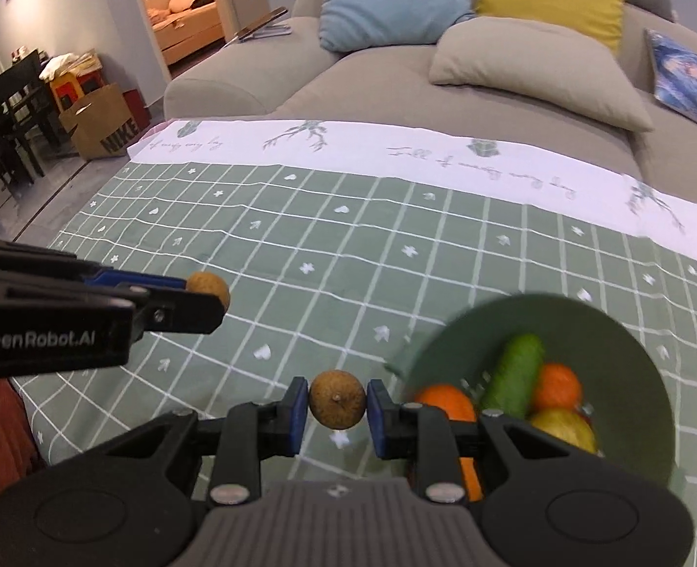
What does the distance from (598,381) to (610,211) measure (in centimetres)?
28.6

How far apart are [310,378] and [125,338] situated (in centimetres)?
22.2

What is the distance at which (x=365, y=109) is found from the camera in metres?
0.61

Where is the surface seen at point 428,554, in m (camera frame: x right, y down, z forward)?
(0.011, 0.035, 0.038)

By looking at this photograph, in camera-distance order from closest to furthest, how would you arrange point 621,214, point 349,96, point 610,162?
point 621,214, point 610,162, point 349,96

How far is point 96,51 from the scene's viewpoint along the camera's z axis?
154.2 cm

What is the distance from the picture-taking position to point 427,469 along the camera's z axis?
65 mm

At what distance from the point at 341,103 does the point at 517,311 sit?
1.835ft

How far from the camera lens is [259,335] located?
0.34 m

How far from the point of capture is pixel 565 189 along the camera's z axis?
1.404ft

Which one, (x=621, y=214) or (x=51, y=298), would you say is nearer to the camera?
(x=51, y=298)

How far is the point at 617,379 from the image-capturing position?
0.702 feet

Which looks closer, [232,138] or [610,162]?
[610,162]

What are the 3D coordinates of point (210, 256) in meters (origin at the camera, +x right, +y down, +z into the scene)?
(-0.161, -0.033, 0.410)

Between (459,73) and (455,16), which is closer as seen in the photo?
(459,73)

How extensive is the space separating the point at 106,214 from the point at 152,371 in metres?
0.36

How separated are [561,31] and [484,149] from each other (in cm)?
53.3

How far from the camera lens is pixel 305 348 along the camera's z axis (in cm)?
32.1

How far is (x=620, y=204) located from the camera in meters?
0.40

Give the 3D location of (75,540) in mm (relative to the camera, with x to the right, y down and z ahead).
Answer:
(-40, 37, 32)

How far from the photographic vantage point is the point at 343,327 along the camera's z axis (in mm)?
331

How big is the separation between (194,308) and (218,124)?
642 millimetres

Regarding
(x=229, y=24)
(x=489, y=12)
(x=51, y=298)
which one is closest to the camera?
(x=51, y=298)
